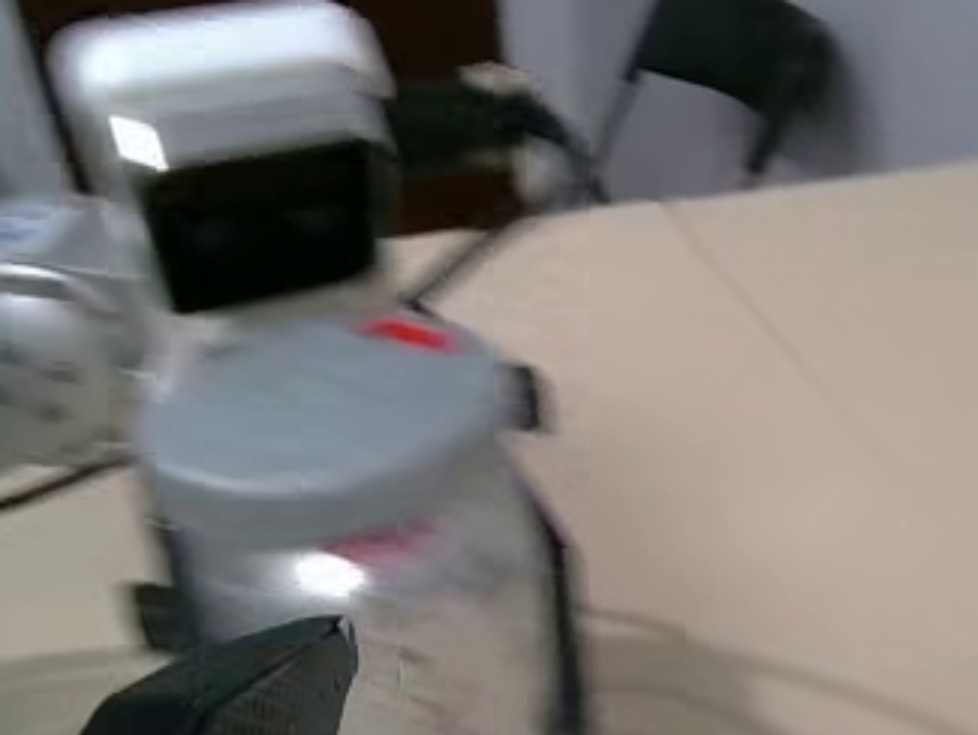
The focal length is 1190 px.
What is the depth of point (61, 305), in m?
0.280
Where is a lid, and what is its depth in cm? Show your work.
Position in the image: (329, 429)
Opposite edges: (143, 469), (504, 391)
Size in the image = √((504 − 143)² + (469 − 391)²) = 369 px
Physical size ≈ 4.9 cm
Distance = focal length × physical size / size in the image = 1190 × 4.9 / 369 = 15.8 cm
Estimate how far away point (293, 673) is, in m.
0.088
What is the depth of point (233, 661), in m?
0.086
